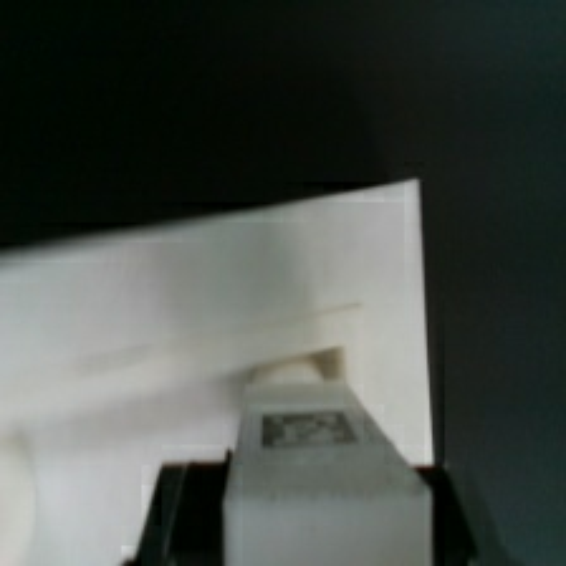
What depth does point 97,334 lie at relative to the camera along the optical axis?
12.4 centimetres

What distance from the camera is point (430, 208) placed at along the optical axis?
6.11 inches

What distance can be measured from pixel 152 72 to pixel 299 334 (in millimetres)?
78

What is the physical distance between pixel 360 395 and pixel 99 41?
0.383 feet

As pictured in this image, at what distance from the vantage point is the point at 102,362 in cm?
12.4

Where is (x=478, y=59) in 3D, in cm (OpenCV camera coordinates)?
(7.3, -4.7, 15.3)

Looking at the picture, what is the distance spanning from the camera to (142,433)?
15.1cm

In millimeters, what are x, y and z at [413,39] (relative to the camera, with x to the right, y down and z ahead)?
(48, -51, 152)

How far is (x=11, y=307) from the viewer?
0.122 meters

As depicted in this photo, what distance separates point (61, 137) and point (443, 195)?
14.4 centimetres

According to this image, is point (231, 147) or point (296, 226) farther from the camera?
point (231, 147)

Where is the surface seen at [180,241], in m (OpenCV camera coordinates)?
(-0.033, -0.006, 0.124)

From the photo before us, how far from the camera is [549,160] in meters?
0.157

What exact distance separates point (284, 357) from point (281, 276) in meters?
0.015

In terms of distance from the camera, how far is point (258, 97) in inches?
5.91

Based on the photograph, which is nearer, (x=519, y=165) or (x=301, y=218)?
(x=301, y=218)

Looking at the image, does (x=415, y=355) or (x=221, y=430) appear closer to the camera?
(x=415, y=355)

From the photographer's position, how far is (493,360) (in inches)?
6.27

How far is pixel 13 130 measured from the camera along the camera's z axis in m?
0.146

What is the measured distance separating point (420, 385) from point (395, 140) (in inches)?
2.16

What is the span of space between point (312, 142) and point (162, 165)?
0.184 feet
